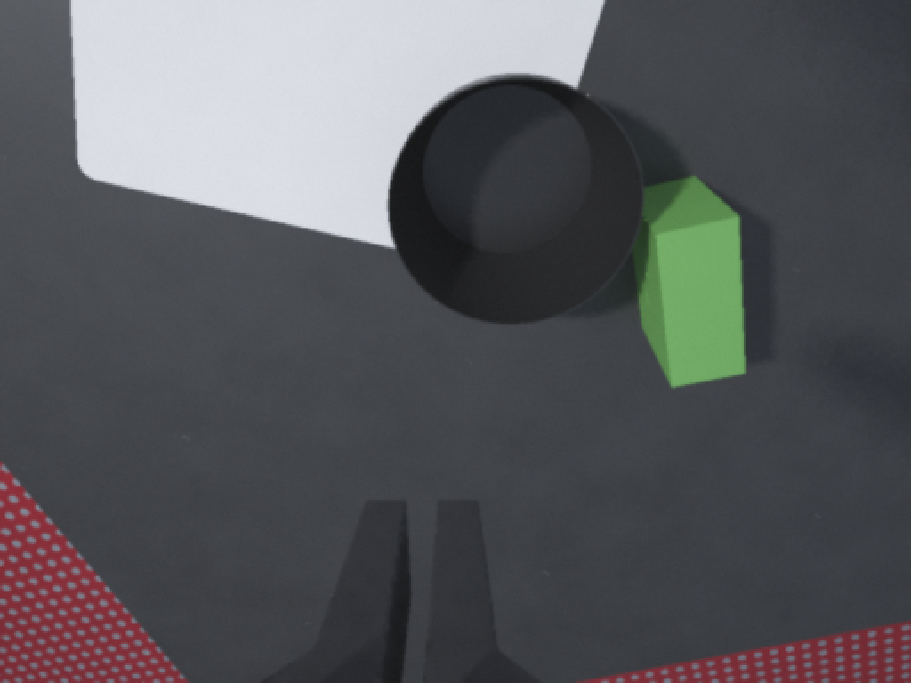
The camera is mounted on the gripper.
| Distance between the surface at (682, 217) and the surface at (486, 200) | 13.3 cm |
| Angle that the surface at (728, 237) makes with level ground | 0 degrees |
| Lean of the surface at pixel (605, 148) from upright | 15 degrees |
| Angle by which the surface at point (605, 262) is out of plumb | 5 degrees |
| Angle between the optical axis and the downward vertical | 30 degrees |
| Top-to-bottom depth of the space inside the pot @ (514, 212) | 8.1 cm |
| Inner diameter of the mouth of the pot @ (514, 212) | 14.5 cm |
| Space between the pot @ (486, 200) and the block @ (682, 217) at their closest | 1.1 cm |
